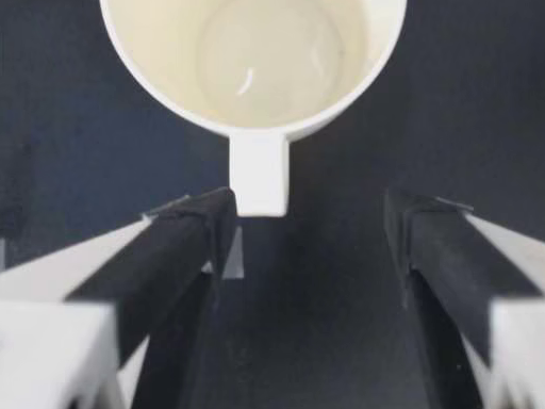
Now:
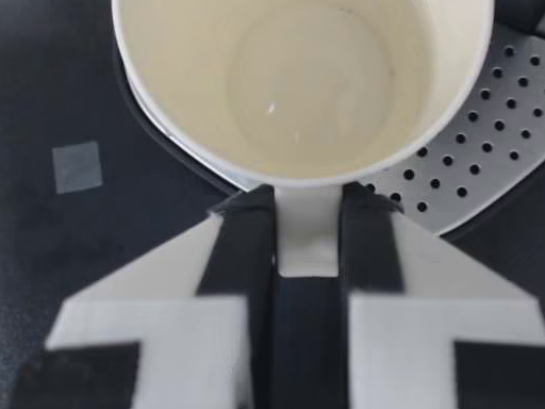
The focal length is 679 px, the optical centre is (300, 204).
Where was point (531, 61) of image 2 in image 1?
out of view
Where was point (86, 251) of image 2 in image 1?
out of view
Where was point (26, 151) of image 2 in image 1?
out of view
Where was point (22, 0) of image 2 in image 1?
out of view
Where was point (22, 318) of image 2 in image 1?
out of view
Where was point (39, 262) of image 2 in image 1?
out of view
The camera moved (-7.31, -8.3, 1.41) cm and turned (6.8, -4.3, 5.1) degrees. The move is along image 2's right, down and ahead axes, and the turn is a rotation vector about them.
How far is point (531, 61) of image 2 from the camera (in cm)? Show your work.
Match in image 1: out of view, so can't triangulate
Depth ≈ 23.4 cm
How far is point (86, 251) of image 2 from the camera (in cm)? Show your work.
Match in image 1: out of view, so can't triangulate
Depth ≈ 26.9 cm
